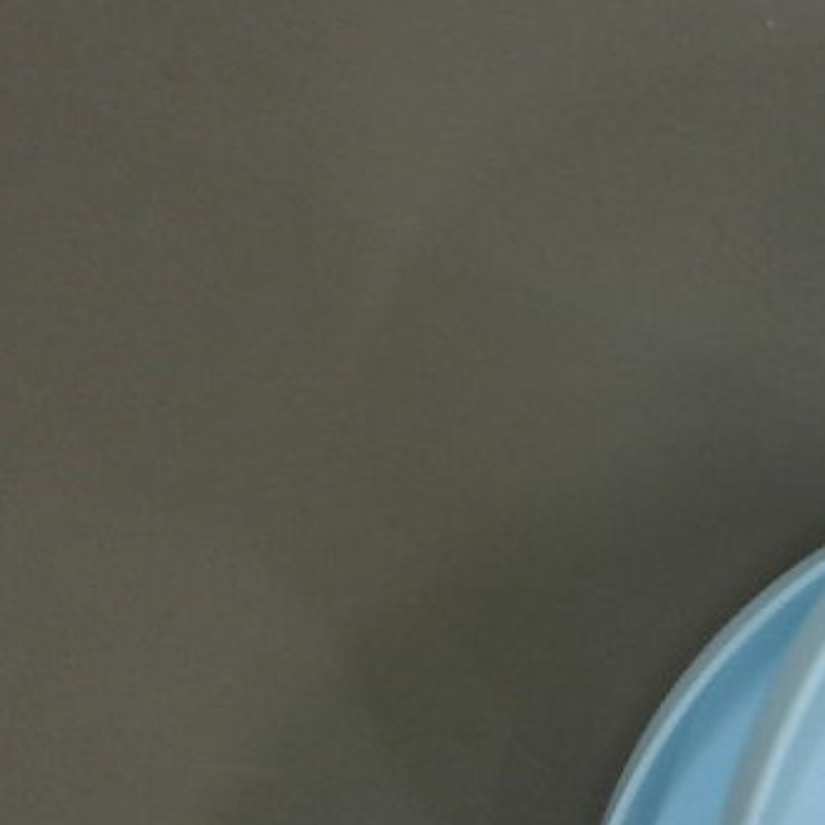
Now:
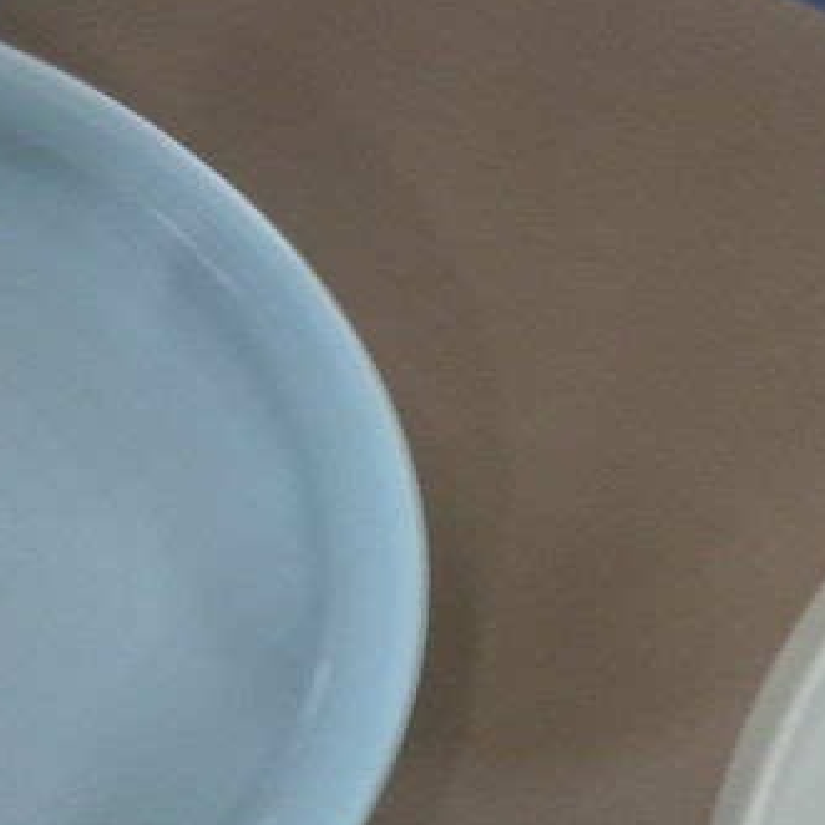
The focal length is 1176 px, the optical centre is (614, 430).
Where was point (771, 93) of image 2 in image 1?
out of view
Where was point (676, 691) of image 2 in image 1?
out of view
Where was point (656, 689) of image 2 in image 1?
out of view
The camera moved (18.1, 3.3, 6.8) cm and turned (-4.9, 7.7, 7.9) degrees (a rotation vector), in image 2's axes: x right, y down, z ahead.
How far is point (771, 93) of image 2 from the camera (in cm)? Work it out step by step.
In image 1: out of view, so can't triangulate
Depth ≈ 24.6 cm
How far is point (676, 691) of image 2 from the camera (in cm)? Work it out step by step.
In image 1: out of view, so can't triangulate
Depth ≈ 26.5 cm
